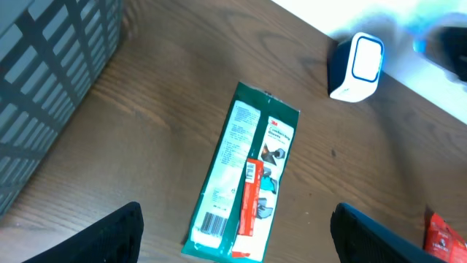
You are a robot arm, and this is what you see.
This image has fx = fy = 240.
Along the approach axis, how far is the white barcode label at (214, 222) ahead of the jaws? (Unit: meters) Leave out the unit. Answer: 0.197
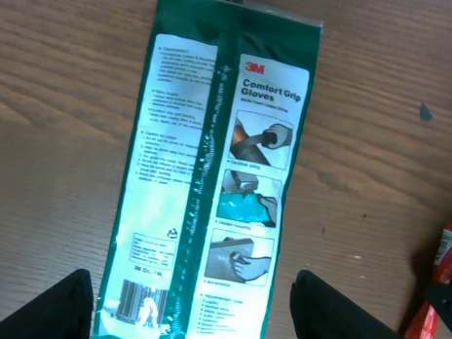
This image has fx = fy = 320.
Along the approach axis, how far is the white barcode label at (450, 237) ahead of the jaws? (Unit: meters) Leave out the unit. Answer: 0.143
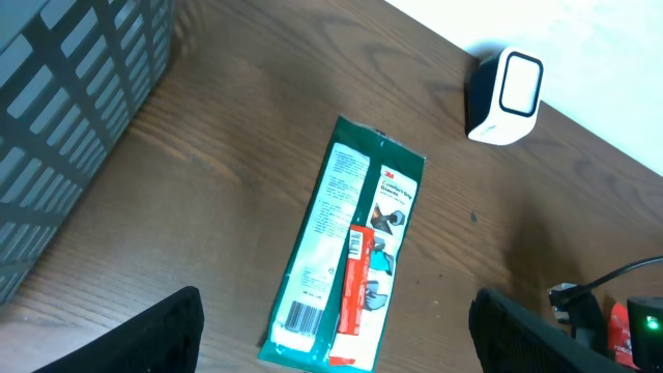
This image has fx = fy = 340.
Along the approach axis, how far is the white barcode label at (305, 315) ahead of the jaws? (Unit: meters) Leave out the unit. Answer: 0.197
